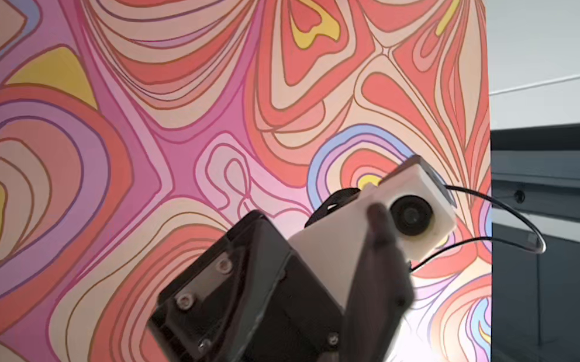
1. For the point at (35, 122) and the point at (425, 188), how much farther from the camera is the first?
Options: 1294 mm | 419 mm | 737 mm
419 mm
2. the camera and the point at (131, 337) less than 300 mm apart?
Options: No | Yes
No
3. how far the point at (569, 74) from the point at (425, 188)
Options: 1228 mm | 5367 mm | 2007 mm | 3282 mm
2007 mm
4. If you measured from the camera, how much farther would the point at (569, 74) be than the point at (141, 105)?
Options: 1832 mm | 589 mm | 1038 mm
1038 mm
5. How far is the point at (93, 224) from me, looking through this camera?
Options: 636 mm | 293 mm
636 mm
6. Find the depth of the point at (9, 37).
Options: 1018 mm | 598 mm
598 mm
